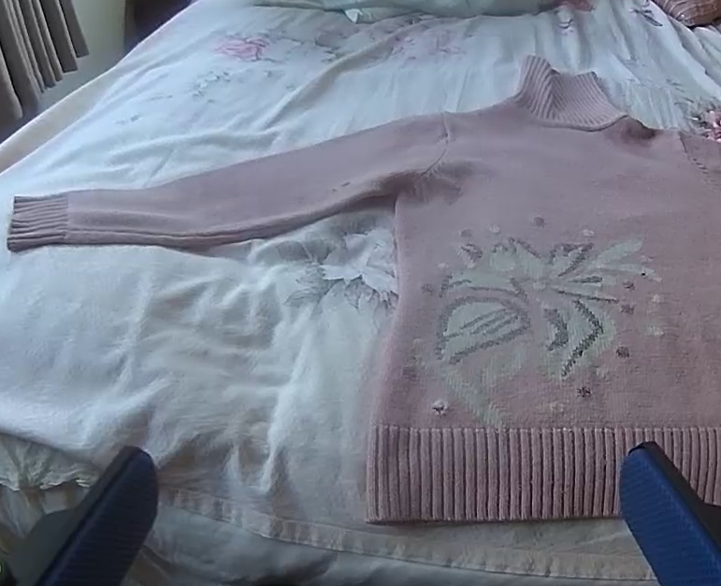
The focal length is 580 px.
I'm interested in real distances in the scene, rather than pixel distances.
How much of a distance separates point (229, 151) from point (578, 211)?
438 mm

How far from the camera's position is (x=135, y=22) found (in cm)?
188.3

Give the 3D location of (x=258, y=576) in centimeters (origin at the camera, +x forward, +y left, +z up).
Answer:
(45.5, 9.1, -24.8)

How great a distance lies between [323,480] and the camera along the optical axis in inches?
17.81

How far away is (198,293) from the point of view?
0.55 meters

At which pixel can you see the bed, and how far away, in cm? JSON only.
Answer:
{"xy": [107, 321], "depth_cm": 50.5}

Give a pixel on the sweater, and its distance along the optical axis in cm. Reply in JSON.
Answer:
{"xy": [575, 302], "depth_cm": 52.8}

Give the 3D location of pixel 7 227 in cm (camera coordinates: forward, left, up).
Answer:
(57.9, 41.6, 7.4)

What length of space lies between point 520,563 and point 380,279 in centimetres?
30.0

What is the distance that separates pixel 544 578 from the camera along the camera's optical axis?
0.41 m

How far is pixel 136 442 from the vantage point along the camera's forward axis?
0.45 metres

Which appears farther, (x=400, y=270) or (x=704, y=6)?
(x=704, y=6)

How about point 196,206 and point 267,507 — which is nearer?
point 267,507

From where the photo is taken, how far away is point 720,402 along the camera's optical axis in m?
0.44

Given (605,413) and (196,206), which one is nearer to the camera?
(605,413)

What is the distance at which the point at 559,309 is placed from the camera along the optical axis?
1.718 feet

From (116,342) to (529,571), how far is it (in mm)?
413

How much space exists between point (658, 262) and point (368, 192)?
33.0cm

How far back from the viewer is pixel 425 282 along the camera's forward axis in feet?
1.83
